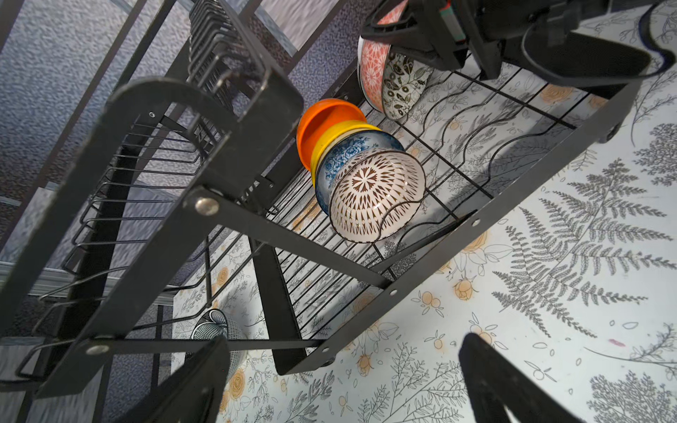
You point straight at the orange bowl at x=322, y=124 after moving 2.5 cm to the left and 4.1 cm up.
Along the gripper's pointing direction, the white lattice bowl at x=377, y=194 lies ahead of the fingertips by 21.8 cm.
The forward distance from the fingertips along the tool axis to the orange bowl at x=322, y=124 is 26.4 cm.
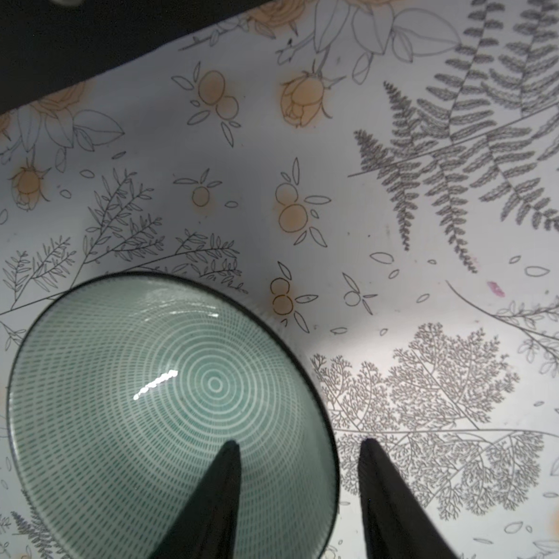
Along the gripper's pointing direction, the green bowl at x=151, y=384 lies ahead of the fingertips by 4.6 cm.
